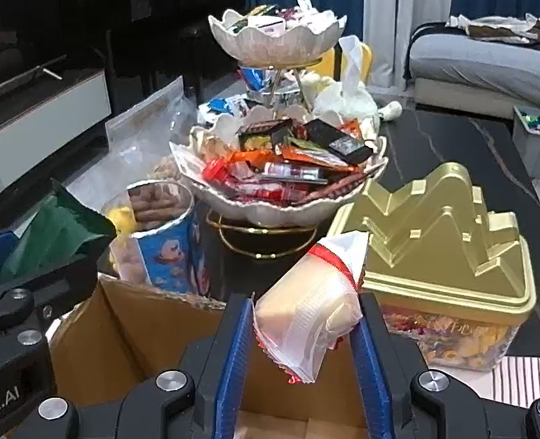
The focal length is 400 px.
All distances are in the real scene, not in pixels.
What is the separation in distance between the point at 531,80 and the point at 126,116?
1.658 metres

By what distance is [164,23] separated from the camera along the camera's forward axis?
5.581 ft

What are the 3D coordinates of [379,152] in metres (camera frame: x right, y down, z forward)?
(0.144, -0.088, 0.515)

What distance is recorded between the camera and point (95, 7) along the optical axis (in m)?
1.448

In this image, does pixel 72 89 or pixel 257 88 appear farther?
pixel 72 89

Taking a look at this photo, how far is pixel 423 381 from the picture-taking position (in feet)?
0.248

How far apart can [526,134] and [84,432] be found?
1.671m

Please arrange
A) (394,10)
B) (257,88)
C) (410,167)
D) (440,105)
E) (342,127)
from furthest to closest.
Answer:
1. (394,10)
2. (440,105)
3. (257,88)
4. (410,167)
5. (342,127)

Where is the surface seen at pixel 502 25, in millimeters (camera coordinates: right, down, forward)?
(1233, -1032, 1712)

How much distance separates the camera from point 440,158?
2.377 feet

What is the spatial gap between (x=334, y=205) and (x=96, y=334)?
0.276 metres

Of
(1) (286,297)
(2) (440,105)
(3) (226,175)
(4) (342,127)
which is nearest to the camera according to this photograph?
(1) (286,297)

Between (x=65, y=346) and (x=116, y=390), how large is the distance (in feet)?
0.279

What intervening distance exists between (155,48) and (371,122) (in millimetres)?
1652

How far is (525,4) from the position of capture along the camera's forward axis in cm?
185.1

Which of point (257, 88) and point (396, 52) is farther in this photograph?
point (396, 52)

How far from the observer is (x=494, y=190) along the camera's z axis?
62.7 cm

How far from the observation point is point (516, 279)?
0.991ft

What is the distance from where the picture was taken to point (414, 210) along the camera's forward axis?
0.325 metres

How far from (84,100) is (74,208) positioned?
5.081ft

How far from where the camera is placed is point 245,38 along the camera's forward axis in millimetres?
472

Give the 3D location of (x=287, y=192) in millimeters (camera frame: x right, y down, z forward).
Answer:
(20, -32, 466)

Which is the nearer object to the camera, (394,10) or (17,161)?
(17,161)
